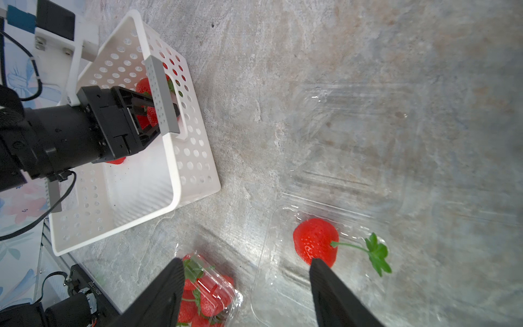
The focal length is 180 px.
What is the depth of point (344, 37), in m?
0.181
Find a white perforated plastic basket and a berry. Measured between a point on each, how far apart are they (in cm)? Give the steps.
White perforated plastic basket: at (122, 194), depth ~ 34.3 cm
Berry: at (315, 233), depth ~ 16.6 cm
Difference across the image ~ 29.7 cm
Depth difference = 34.3 - 16.6 = 17.7 cm
Distance = sqrt(difference across the image**2 + depth difference**2) = sqrt(29.7**2 + 17.7**2) = 34.6 cm
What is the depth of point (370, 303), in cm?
16.7
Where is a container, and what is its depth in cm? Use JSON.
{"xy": [364, 178], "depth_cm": 17.2}
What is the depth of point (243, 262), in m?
0.226
